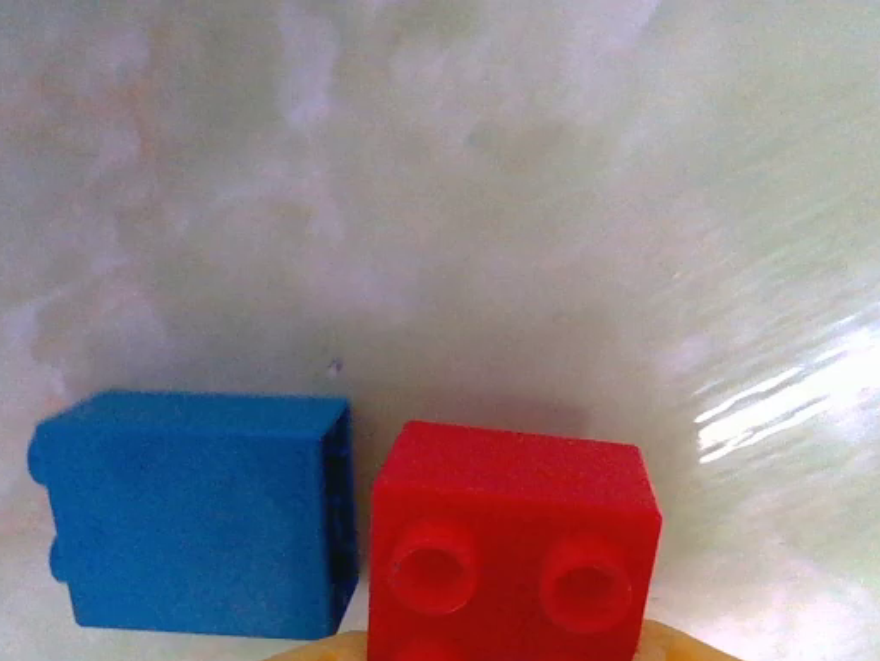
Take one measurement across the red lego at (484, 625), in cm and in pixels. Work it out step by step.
Physical size ≈ 3.1 cm
Endpoints: (368, 621), (639, 632)
Size in pixels = √((639 − 368)² + (632 − 621)²) = 271 px
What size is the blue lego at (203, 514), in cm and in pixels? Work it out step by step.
Physical size ≈ 4.0 cm
Endpoints: (54, 509), (352, 519)
Size in pixels = √((352 − 54)² + (519 − 509)²) = 298 px
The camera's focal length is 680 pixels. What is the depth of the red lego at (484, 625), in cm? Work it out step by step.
Depth = focal length × physical size / size in pixels = 680 × 3.1 / 271 = 7.8 cm
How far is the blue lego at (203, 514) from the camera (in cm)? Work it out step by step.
Depth = focal length × physical size / size in pixels = 680 × 4.0 / 298 = 9.1 cm
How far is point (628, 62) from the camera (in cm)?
8.3
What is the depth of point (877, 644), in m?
0.11
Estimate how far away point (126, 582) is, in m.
0.09
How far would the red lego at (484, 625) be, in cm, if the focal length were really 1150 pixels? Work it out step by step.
Depth = focal length × physical size / size in pixels = 1150 × 3.1 / 271 = 13.2 cm
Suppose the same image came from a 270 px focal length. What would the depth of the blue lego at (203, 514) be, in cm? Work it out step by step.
Depth = focal length × physical size / size in pixels = 270 × 4.0 / 298 = 3.6 cm
